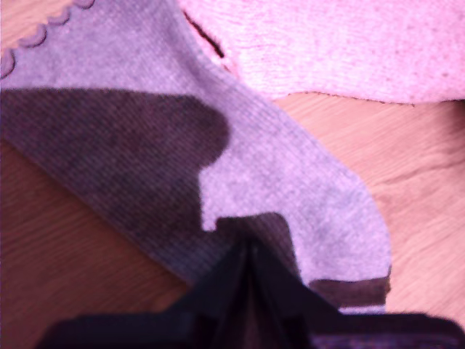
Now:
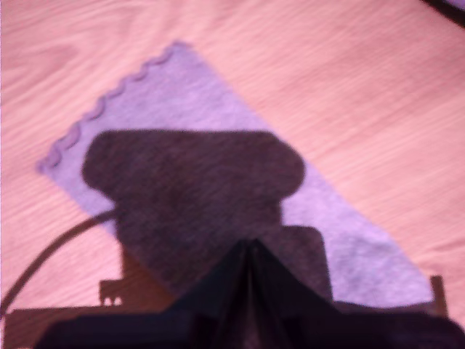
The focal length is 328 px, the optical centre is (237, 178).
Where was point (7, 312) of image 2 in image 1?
out of view
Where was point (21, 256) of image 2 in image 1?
out of view
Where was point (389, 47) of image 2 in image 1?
out of view
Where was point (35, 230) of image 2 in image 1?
out of view
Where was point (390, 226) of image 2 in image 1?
[346, 162]
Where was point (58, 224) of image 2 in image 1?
out of view
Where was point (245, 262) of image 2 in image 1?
on the gripper
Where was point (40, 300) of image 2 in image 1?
out of view
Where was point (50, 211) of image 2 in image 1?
out of view
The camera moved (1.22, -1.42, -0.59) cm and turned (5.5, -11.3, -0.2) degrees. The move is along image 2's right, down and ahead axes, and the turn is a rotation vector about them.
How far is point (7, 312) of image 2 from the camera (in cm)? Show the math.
Same point in image 1: out of view, so can't triangulate
Depth ≈ 13.2 cm
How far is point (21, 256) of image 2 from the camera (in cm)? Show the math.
Same point in image 1: out of view, so can't triangulate
Depth ≈ 13.7 cm
